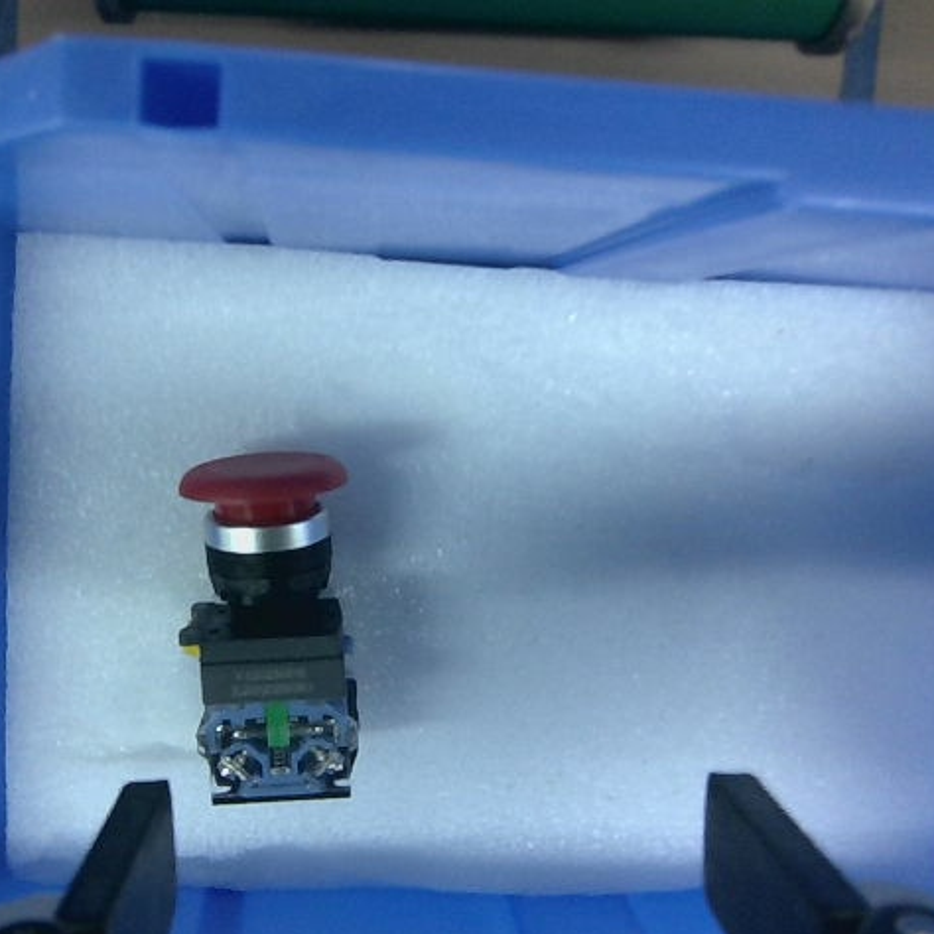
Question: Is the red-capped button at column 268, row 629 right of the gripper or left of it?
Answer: Left

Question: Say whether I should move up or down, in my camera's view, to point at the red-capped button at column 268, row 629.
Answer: Up

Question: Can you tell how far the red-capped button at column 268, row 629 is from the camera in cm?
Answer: 20.9 cm

